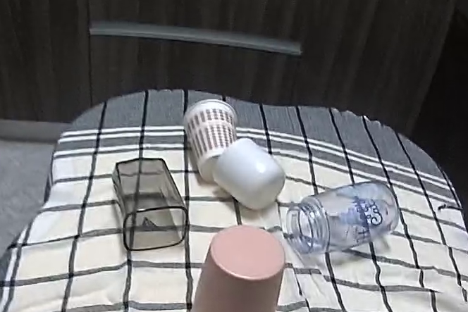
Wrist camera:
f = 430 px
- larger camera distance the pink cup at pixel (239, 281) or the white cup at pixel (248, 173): The white cup
